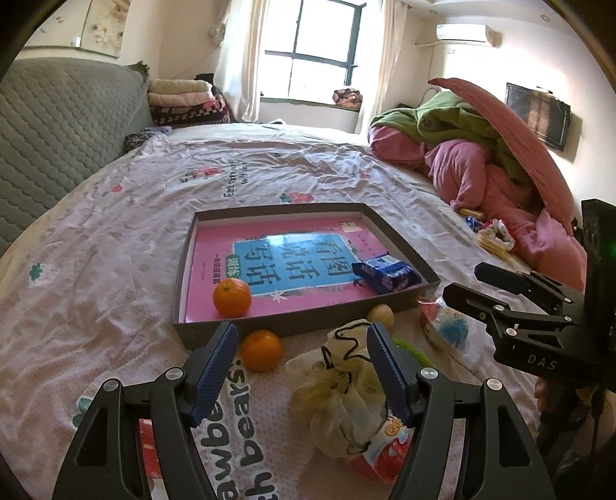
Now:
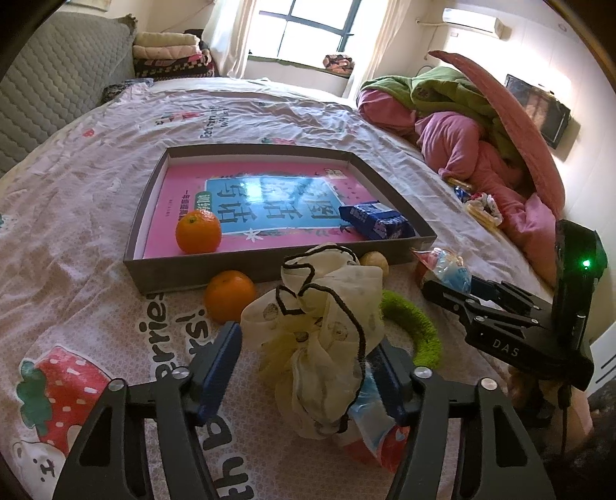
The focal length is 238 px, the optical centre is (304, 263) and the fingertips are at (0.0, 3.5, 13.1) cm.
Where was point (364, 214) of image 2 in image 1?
[372, 269]
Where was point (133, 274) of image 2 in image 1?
[180, 334]
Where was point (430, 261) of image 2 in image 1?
[431, 312]
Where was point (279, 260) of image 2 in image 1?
[300, 319]
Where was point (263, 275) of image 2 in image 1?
[288, 332]
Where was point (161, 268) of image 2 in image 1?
[204, 329]
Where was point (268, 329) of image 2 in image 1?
[301, 374]
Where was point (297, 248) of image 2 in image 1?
[317, 309]
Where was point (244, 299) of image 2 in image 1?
[273, 351]
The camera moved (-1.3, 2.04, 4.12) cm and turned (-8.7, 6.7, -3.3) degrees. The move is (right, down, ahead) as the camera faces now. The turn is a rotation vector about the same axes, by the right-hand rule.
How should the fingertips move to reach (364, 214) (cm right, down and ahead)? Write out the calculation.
Match in image 1: (372, 269)
Lens distortion: too large to triangulate
Depth ~ 24.1 cm
Right of the camera ~ 6.3 cm
Down from the camera ~ -5.2 cm
Offset = (right, down, depth) - fingertips = (6.3, -5.2, 24.1) - (0.0, 3.5, 13.1) = (6.3, -8.7, 11.0) cm
If I closed now, would that point be between the fingertips? no
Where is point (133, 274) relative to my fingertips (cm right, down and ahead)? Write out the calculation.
Match in image 1: (180, 334)
Lens distortion: too large to triangulate
Depth ~ 14.2 cm
Right of the camera ~ -12.6 cm
Down from the camera ~ 0.8 cm
Offset = (right, down, depth) - fingertips = (-12.6, 0.8, 14.2) - (0.0, 3.5, 13.1) = (-12.6, -2.7, 1.1) cm
If I closed now, would that point be between the fingertips? no
